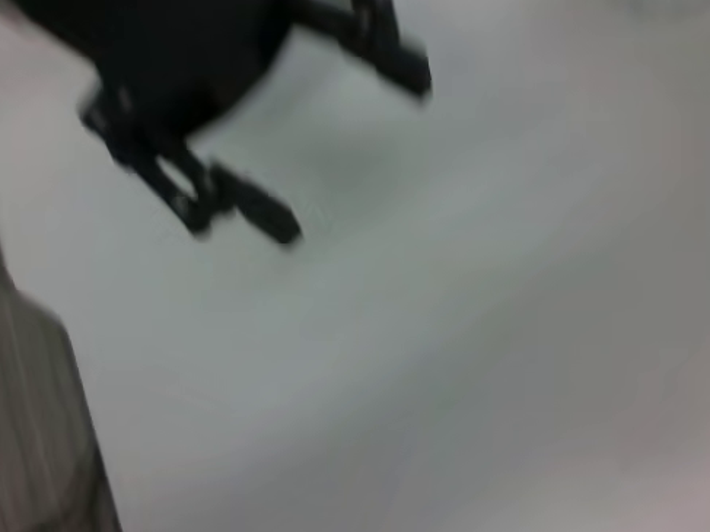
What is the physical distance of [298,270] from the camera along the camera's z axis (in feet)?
1.268

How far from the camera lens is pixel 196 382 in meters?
0.386

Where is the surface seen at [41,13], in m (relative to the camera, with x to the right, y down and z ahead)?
(-0.107, -0.086, 0.304)

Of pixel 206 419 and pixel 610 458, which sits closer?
pixel 610 458

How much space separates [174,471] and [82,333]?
3.58 inches

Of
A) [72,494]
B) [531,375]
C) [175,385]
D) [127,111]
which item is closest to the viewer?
[127,111]

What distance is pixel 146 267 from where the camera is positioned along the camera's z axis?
1.382ft

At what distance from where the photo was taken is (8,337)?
1316 millimetres

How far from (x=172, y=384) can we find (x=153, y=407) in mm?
13

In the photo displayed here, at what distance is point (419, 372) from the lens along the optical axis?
347mm

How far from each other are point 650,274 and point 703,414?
0.054 m

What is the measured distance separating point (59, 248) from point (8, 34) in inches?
6.44

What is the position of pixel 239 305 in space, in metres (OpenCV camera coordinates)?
(-0.051, 0.018, 0.392)

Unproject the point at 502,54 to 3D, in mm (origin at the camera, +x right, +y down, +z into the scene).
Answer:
(64, -92, 387)

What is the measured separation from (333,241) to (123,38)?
0.133 meters

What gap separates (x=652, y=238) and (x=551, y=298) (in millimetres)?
42

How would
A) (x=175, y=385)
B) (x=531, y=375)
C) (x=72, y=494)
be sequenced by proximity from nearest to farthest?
1. (x=531, y=375)
2. (x=175, y=385)
3. (x=72, y=494)

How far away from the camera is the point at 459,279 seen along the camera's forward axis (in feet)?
1.163

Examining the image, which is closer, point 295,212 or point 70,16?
point 70,16

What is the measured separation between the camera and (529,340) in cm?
33.4

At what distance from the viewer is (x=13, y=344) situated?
4.285ft

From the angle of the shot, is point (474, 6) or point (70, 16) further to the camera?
point (474, 6)

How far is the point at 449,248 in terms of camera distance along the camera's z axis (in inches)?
14.22
